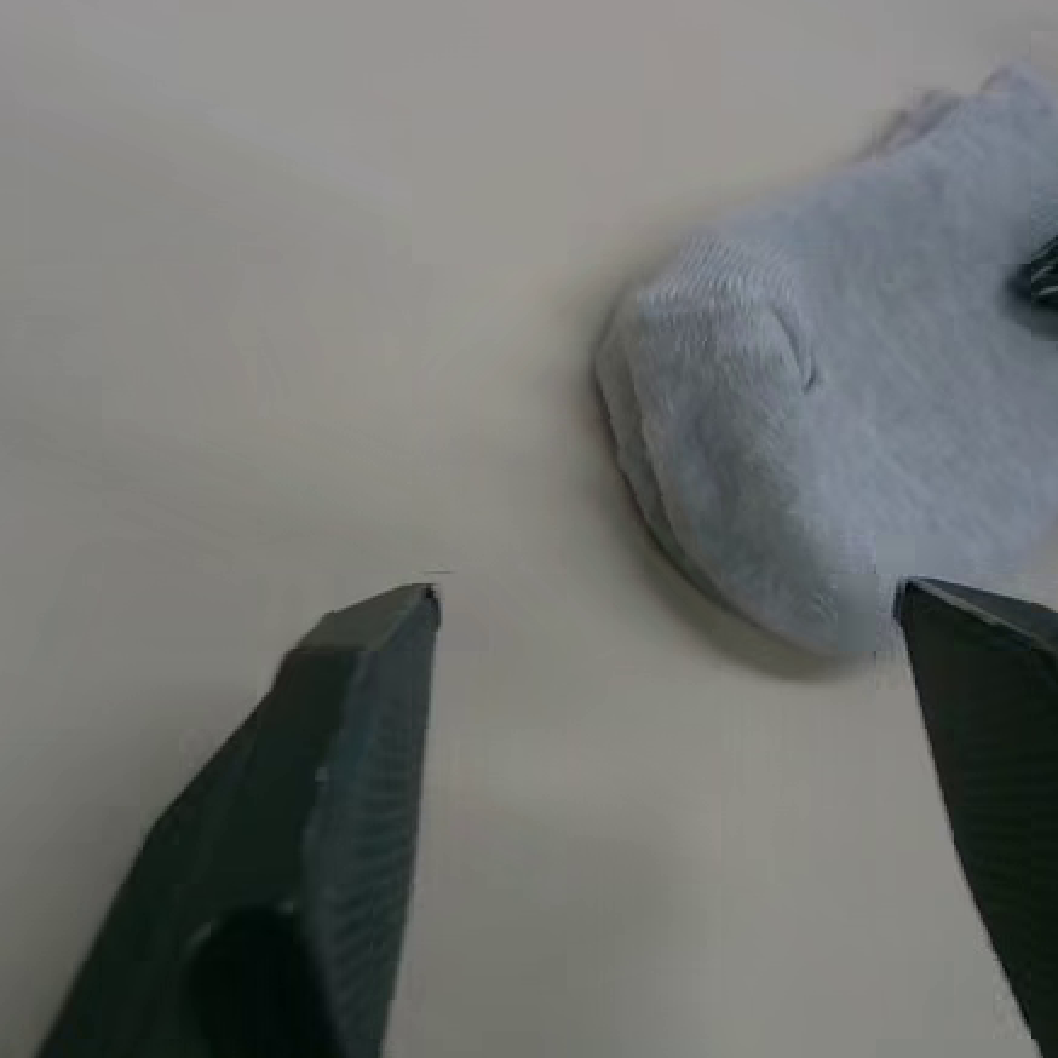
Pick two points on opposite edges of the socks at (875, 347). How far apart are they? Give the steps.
True size ≈ 7.2 cm
Endpoints: (783, 193), (1010, 571)
Size in the image = sqrt((1010 - 783)^2 + (571 - 193)^2) = 441 px
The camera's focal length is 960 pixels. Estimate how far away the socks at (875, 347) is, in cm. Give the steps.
Distance = focal length * true size / size in the image = 960 * 7.2 / 441 = 15.7 cm
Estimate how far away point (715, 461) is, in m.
0.130
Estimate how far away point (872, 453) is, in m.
0.149
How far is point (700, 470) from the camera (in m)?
0.130
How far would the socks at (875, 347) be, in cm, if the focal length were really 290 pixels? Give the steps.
Distance = focal length * true size / size in the image = 290 * 7.2 / 441 = 4.7 cm
